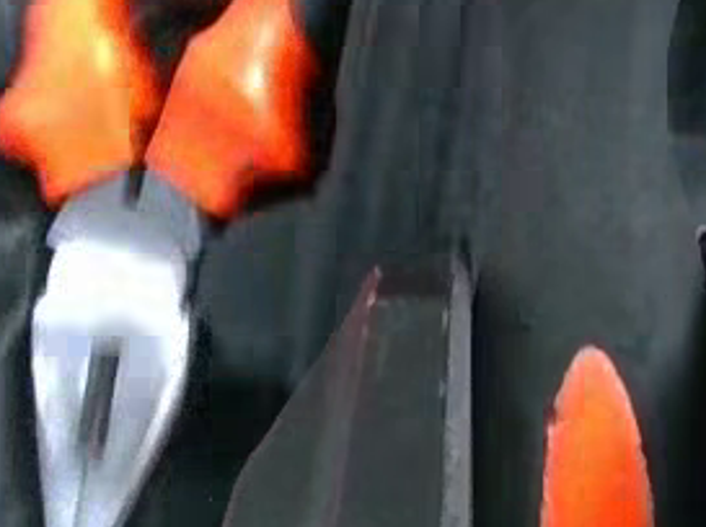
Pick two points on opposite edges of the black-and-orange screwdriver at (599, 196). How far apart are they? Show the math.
True size ≈ 1.7 cm
Opposite edges: (482, 198), (681, 195)
Size in pixels = √((681 - 482)² + (198 - 195)²) = 199 px
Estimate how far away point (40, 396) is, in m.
0.138
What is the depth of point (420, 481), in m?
0.061
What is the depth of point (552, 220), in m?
0.082
